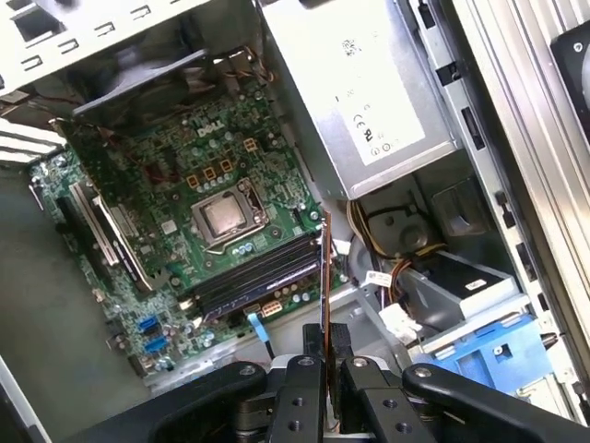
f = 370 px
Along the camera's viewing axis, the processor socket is 36.5 cm out.
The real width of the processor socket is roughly 6.9 cm.
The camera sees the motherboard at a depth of 36.9 cm.
